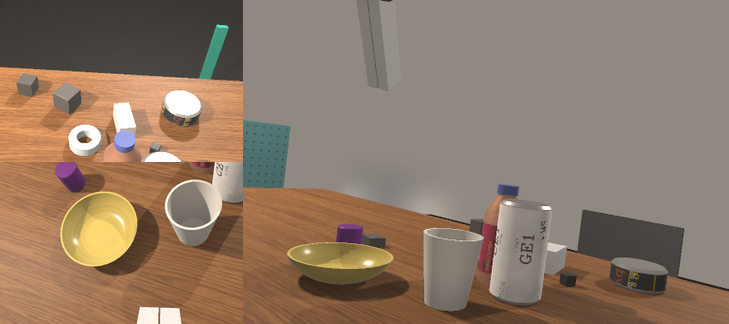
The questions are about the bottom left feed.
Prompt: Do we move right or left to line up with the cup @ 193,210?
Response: Right.

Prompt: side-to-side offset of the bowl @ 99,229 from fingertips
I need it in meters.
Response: Approximately 0.105 m left.

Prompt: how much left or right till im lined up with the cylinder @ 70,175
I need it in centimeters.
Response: Estimate: 15.2 cm left.

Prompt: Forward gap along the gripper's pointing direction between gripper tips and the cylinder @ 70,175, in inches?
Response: That'd be 12.1 in.

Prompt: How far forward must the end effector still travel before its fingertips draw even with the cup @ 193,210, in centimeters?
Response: The cup @ 193,210: 26.1 cm.

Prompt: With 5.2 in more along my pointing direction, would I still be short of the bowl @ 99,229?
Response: Yes.

